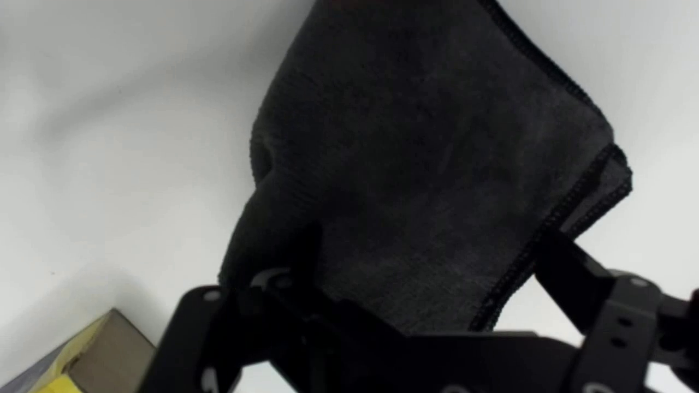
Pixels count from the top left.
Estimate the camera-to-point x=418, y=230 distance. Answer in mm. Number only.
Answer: 166
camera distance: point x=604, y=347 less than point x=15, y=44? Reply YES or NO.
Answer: YES.
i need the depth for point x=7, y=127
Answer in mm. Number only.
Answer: 165
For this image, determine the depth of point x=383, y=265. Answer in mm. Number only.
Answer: 161
